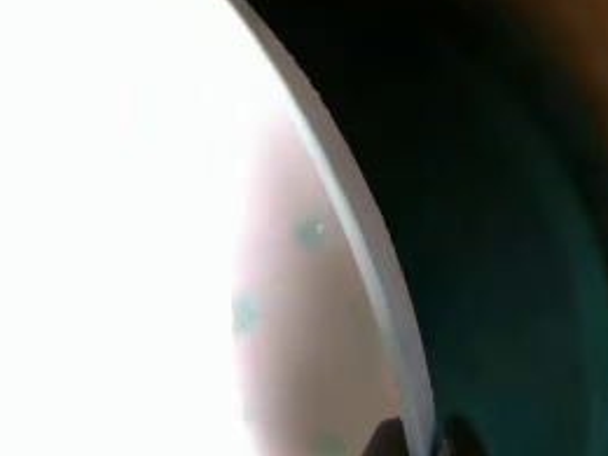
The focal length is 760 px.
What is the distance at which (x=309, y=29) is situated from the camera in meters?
0.262

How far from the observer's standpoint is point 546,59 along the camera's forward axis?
0.827 feet

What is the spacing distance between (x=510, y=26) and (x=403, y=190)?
6.7cm

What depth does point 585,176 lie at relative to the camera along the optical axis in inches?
9.87

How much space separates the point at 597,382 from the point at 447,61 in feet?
0.401

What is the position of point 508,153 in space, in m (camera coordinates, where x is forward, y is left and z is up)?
(0.253, -0.070, 0.026)

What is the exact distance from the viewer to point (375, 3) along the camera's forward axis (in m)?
0.258

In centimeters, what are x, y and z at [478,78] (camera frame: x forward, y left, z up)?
(25.4, -6.0, 5.1)

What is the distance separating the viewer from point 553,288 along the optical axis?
0.253 m

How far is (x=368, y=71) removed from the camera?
0.852 feet

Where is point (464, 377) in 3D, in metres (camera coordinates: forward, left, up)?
(0.256, -0.055, -0.051)

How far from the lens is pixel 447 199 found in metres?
0.256

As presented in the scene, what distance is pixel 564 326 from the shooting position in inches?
9.95

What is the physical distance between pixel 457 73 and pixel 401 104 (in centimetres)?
2.2

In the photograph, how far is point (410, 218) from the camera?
25.8 centimetres
